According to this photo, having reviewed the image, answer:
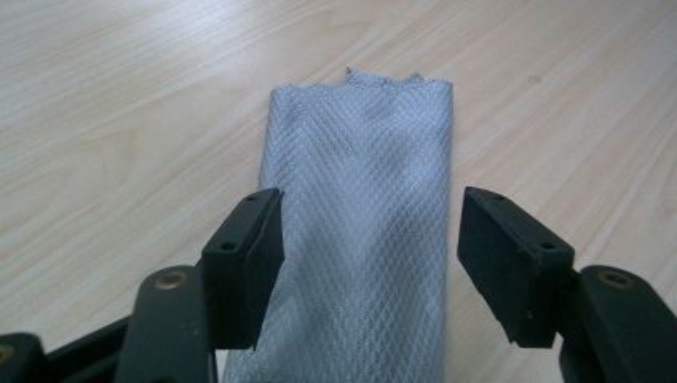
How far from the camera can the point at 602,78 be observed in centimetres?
18.0

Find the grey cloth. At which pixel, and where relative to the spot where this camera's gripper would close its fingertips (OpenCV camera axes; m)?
[363, 216], offset (-0.001, 0.001, 0.013)

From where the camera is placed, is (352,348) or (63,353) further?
(352,348)

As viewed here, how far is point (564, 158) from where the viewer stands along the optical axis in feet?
0.517

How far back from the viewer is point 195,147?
6.08 inches

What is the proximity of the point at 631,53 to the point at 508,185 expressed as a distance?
120mm

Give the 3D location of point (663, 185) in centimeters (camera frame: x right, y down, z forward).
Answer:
(14.4, -0.3, 15.2)

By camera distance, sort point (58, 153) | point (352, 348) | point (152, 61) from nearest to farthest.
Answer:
point (352, 348) → point (58, 153) → point (152, 61)

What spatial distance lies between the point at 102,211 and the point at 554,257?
0.156 m

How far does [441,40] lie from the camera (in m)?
0.190

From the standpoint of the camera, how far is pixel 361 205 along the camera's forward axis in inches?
5.05

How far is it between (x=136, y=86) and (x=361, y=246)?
5.39 inches

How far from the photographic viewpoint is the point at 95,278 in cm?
12.8

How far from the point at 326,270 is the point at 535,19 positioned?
191 mm

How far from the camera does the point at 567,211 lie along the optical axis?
14.6 centimetres

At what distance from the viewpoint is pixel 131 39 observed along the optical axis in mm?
184

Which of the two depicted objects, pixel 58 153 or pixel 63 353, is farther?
pixel 58 153

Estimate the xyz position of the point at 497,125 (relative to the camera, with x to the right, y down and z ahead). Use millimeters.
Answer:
(76, -32, 165)
